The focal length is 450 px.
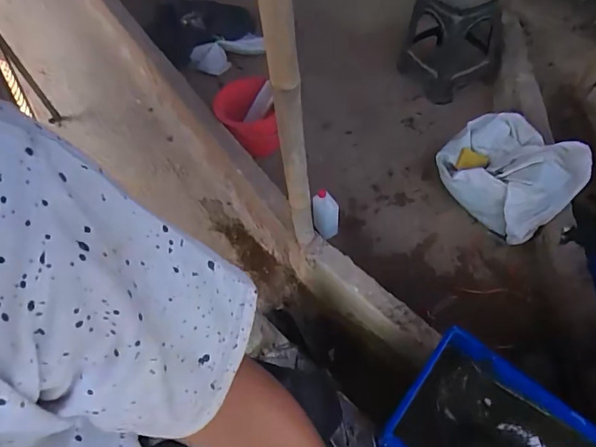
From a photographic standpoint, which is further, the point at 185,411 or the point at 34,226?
the point at 185,411

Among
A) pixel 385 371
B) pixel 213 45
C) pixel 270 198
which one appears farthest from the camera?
pixel 213 45

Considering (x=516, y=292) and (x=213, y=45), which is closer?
(x=516, y=292)

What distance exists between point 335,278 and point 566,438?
746mm

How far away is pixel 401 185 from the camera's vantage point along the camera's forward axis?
1.870 metres

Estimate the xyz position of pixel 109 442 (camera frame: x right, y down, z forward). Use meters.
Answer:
(-0.128, 0.149, 0.316)

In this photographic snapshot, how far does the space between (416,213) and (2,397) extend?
1.732 metres

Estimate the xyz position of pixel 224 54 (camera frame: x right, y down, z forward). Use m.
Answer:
(-0.352, -0.817, 2.164)

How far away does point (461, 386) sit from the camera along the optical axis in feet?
3.764

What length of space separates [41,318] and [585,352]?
5.259 feet

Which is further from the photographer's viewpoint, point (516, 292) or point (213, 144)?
point (213, 144)

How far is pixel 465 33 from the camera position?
1.809m

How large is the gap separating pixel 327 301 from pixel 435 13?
4.517ft

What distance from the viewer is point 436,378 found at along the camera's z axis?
116.3 centimetres

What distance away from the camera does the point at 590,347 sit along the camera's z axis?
4.452 feet

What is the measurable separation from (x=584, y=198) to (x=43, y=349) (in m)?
2.216

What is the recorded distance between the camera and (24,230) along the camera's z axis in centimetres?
14.6

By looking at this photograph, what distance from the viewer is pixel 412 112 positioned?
2.169 metres

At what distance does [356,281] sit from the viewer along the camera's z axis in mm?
1417

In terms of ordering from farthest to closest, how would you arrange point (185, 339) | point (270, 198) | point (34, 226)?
point (270, 198) > point (185, 339) > point (34, 226)

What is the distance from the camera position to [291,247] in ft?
5.291

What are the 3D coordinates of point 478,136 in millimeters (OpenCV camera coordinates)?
(710, -343, 1706)

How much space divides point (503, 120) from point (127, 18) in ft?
5.973
